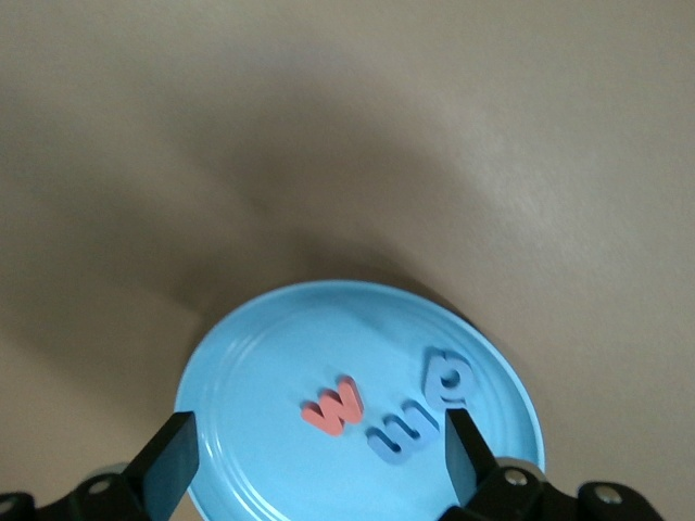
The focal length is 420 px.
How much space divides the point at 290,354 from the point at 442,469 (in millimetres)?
108

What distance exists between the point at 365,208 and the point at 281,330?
0.080 m

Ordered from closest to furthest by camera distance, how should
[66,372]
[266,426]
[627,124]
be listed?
[627,124] < [266,426] < [66,372]

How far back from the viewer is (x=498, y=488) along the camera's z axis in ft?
0.327

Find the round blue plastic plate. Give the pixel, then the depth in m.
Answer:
(262, 370), 0.238 m

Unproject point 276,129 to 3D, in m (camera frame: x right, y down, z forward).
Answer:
(-0.037, -0.067, 0.212)

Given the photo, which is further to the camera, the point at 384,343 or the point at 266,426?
the point at 266,426

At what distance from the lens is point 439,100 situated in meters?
0.198

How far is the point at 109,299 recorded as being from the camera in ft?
0.821

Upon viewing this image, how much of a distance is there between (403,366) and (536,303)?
0.249 ft

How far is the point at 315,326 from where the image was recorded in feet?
0.745

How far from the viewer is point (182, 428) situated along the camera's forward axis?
0.444ft

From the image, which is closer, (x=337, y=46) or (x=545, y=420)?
(x=337, y=46)

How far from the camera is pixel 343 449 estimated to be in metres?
0.243

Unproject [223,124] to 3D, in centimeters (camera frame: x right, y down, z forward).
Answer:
(-6.5, -7.1, 21.6)

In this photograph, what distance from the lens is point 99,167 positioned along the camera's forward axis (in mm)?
232

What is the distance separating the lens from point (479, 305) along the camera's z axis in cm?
21.6

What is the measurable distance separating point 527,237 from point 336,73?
12.2 centimetres
